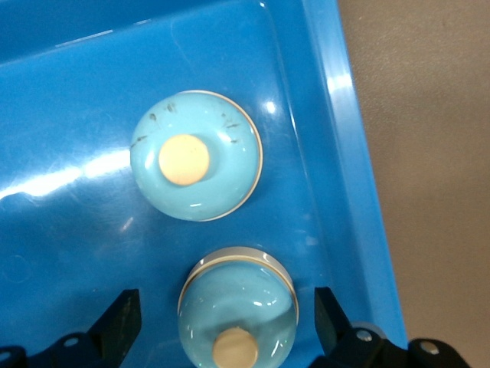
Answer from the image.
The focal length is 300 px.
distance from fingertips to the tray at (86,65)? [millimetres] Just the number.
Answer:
142
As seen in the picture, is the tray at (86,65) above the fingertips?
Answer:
yes
